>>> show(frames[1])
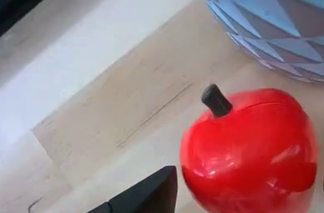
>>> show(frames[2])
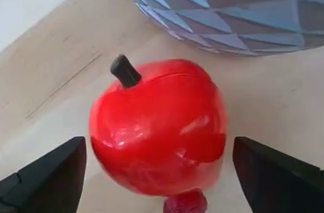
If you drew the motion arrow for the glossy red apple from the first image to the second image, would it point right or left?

Left

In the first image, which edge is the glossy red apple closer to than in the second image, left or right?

Right

